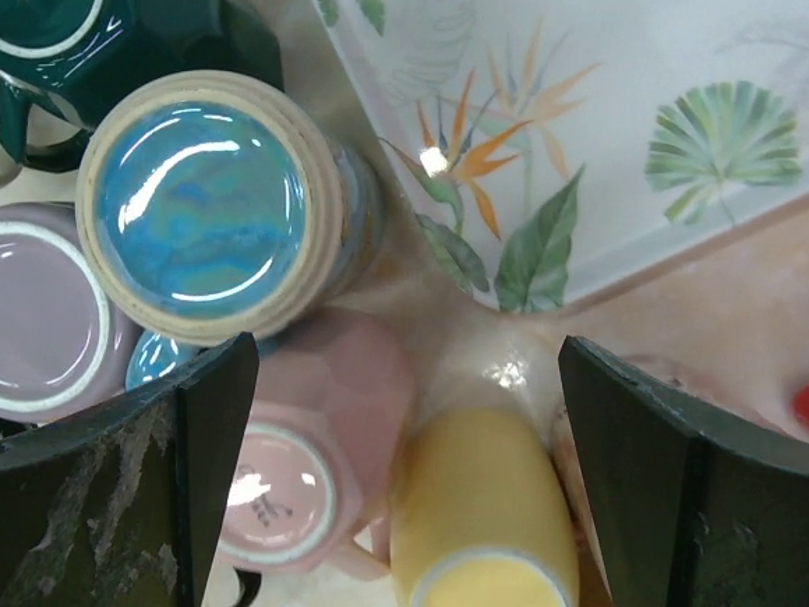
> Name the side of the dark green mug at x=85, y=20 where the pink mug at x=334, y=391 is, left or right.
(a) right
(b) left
(a)
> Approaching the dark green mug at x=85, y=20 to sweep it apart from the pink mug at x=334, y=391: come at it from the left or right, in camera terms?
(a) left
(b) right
(b)
